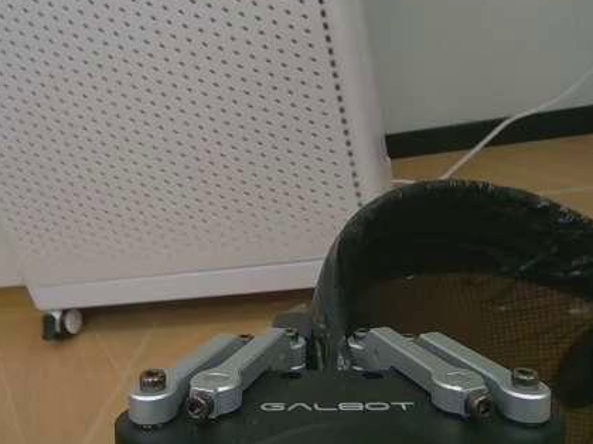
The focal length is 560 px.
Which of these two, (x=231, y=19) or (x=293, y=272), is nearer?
(x=231, y=19)

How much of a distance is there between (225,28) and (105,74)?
16.5 cm

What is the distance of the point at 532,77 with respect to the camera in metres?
1.109

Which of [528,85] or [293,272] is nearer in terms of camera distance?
[293,272]

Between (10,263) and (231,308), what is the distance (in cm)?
37.2

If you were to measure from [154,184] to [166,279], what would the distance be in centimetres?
15.3

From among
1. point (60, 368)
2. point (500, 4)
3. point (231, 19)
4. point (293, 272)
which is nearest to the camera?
point (231, 19)

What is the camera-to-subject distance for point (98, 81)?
0.671 metres

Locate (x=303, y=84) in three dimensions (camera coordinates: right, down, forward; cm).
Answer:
(0.8, -15.9, 63.6)

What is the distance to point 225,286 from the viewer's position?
79.7 cm

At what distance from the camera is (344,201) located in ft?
2.307

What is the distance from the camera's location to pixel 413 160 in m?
1.206

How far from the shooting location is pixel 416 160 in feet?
3.946

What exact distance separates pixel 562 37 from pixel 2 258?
1.092 m

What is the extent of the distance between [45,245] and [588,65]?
103.8 cm

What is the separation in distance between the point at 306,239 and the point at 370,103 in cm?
19.5

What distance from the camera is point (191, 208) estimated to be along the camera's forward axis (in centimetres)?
74.3

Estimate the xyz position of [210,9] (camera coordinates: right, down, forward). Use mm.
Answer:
(-96, -238, 609)

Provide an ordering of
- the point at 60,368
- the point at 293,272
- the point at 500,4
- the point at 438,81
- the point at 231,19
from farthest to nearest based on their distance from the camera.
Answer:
the point at 438,81 → the point at 500,4 → the point at 60,368 → the point at 293,272 → the point at 231,19

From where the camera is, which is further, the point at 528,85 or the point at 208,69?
the point at 528,85

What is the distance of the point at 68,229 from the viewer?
0.792 m

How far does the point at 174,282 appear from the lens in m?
0.809

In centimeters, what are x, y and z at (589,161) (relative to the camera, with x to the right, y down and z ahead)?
(54.9, -11.2, 103.7)
